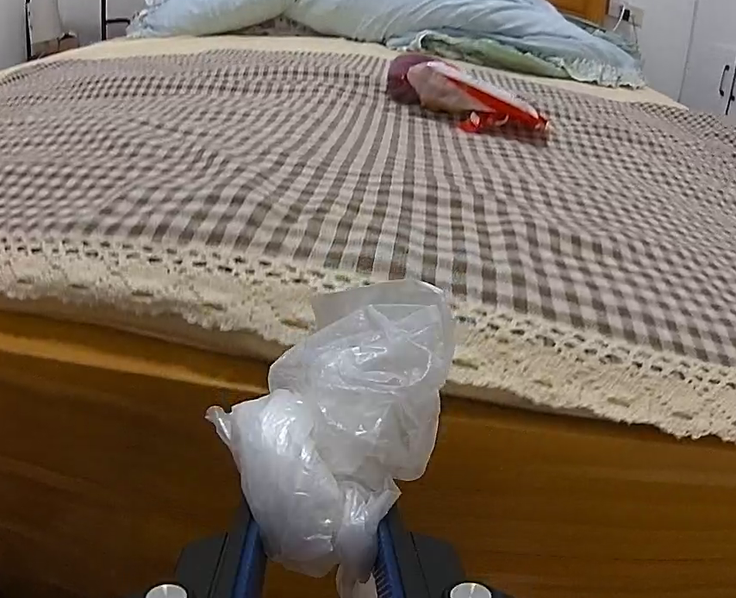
The crumpled white bag at (349, 428) has a depth from the camera of 11.3 cm.
In camera coordinates, the spot at pixel (156, 374) has a depth of 18.9 cm.
Of the spot at pixel (698, 285) and the spot at pixel (51, 557), the more distant from the viewpoint is the spot at pixel (51, 557).
The estimated depth of the spot at pixel (208, 280) from the camera is 19.5 cm.
The spot at pixel (534, 449) appears at a camera distance of 18.5 cm.
The spot at pixel (430, 345) appears at a camera distance of 12.2 cm.
The spot at pixel (65, 371) sits 19.2 cm from the camera.
Straight-line distance, the spot at pixel (534, 449) to the crumpled white bag at (349, 428): 10.2 cm.
